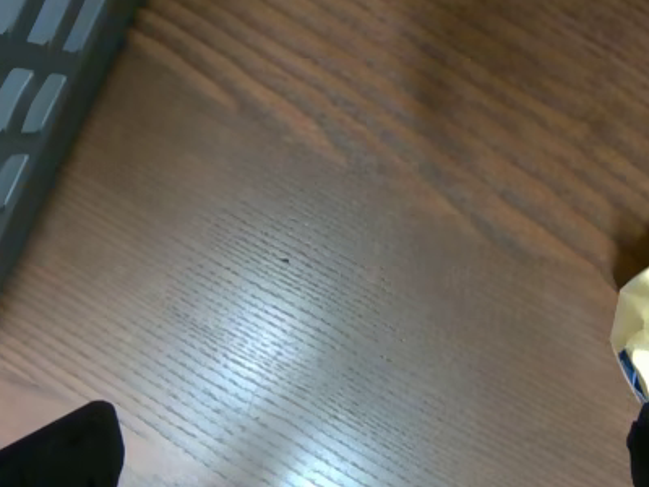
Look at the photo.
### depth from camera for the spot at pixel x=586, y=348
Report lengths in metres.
0.249

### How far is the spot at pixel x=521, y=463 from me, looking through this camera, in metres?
0.263

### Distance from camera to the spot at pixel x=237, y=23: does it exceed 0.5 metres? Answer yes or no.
No.

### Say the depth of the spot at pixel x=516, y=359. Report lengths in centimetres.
25.5

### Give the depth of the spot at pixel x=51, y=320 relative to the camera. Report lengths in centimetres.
28.9

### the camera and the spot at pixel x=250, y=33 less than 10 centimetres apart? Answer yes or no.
No.

